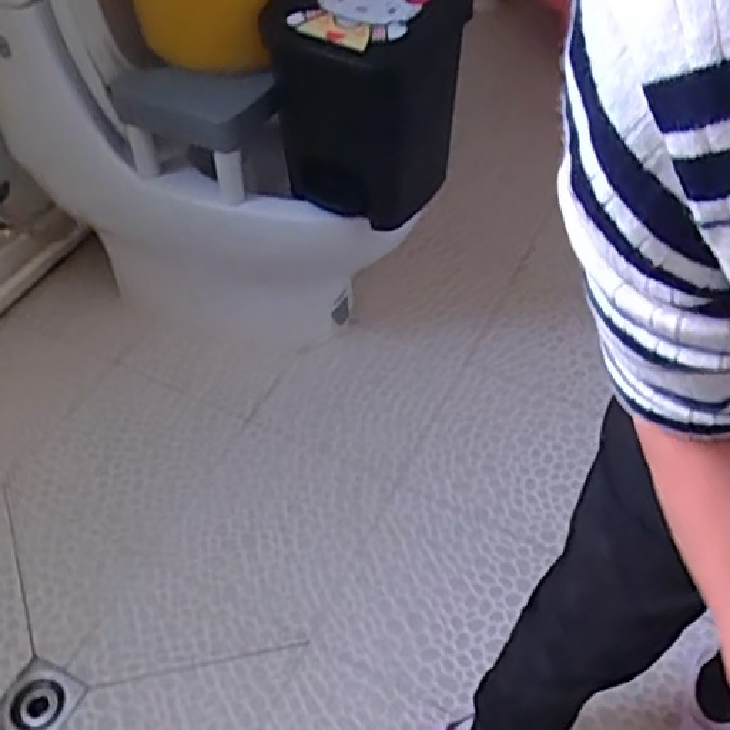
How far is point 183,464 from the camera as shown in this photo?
148.9 cm

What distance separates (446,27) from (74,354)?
99.0cm

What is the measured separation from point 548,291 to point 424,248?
0.308m

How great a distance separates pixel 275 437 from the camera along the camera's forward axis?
1518 mm

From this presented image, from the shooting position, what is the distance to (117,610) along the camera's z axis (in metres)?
1.295

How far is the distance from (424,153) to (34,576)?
0.923 meters

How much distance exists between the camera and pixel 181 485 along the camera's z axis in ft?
4.770

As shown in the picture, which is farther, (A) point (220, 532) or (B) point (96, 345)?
(B) point (96, 345)

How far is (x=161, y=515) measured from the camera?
141.8 centimetres

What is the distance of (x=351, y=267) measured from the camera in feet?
4.933

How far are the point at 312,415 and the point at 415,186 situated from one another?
523mm

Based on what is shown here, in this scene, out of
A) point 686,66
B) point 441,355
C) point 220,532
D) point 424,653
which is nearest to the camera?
point 686,66

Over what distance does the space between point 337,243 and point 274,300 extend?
16.4 cm

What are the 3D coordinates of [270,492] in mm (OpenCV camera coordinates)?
(-167, 225, 1433)

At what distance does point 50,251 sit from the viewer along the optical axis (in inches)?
66.02

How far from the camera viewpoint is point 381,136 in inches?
44.69

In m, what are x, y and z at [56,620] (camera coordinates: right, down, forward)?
(-0.483, 0.401, 1.288)

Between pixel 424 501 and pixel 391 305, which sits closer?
pixel 424 501

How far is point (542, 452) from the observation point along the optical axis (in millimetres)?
1483

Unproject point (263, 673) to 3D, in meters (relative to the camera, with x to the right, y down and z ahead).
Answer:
(-0.153, 0.464, 1.227)

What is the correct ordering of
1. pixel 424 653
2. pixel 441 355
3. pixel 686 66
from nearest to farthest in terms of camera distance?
pixel 686 66 → pixel 424 653 → pixel 441 355

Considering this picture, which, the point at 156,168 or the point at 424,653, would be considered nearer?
the point at 424,653

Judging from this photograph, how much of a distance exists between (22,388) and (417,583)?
0.874m
